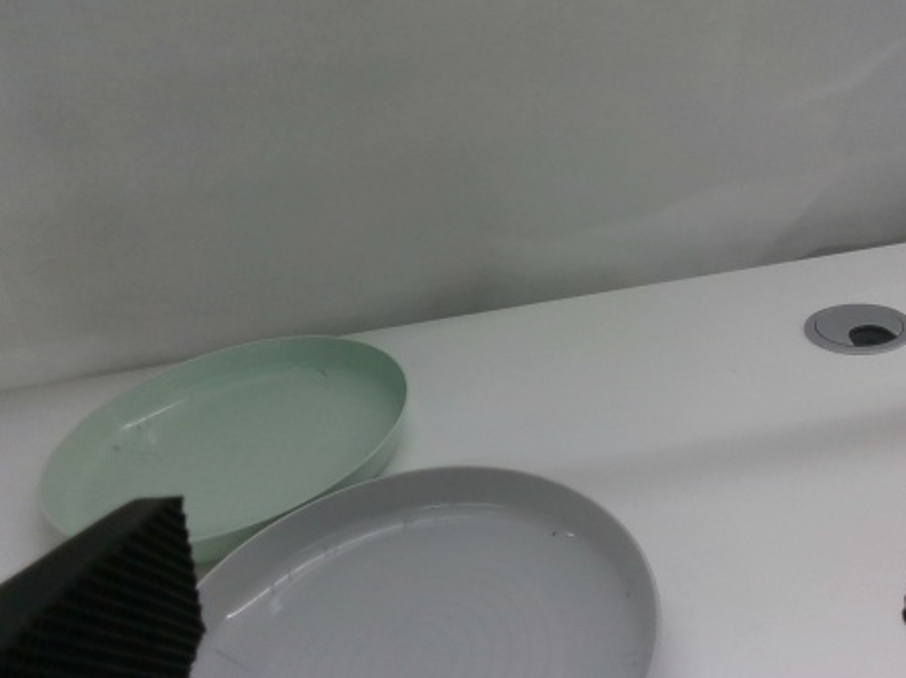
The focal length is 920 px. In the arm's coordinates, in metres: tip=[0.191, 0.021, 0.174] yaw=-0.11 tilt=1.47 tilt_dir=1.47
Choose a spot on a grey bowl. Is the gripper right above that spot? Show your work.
Grey bowl: pixel (421, 587)
Where the gripper would land: below the image
Error right in the image ≈ -0.064 m
Error up in the image ≈ 0.192 m
Image right, in the arm's axes = (cos(yaw), sin(yaw)) = (cos(-0.11), sin(-0.11)) = (0.994, -0.110)
Image up, in the arm's axes = (-sin(yaw), cos(yaw)) = (0.110, 0.994)
Move = error right × image right + error up × image up = -0.064 × (0.994, -0.110) + 0.192 × (0.110, 0.994) = (-0.042, 0.198) m
Target = tip + move = (0.191, 0.021) + (-0.042, 0.198) = (0.149, 0.219) m
Distance to move = √((-0.042)² + 0.198²) = 0.202 m
Lined up (within 0.02 m)? 0.202 ≥ 0.02, so no
